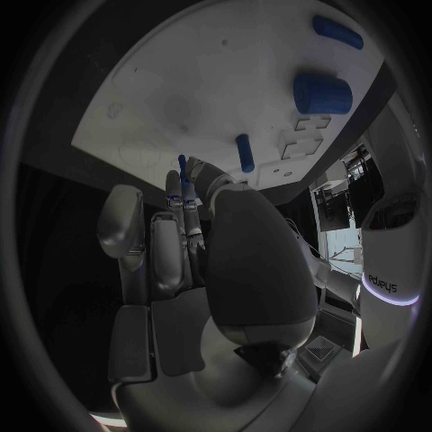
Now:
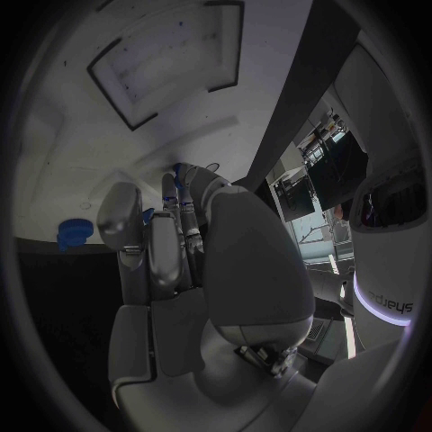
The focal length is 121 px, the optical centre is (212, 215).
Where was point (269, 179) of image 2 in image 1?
[312, 187]
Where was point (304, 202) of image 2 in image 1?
[341, 216]
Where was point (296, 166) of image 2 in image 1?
[338, 178]
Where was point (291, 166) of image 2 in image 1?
[333, 177]
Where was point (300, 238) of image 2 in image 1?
[331, 254]
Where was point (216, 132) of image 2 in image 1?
[297, 162]
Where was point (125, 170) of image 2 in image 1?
[256, 166]
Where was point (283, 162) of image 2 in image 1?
[327, 173]
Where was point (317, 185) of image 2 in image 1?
[354, 202]
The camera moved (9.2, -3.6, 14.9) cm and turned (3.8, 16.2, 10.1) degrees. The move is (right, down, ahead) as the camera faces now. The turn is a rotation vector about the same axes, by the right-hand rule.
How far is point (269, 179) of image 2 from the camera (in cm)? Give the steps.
Same point in image 1: (312, 187)
Lens distortion: too large to triangulate
Estimated depth ≈ 155.2 cm
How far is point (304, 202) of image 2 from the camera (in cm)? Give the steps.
Same point in image 1: (341, 216)
Lens distortion: too large to triangulate
Estimated depth ≈ 130.8 cm
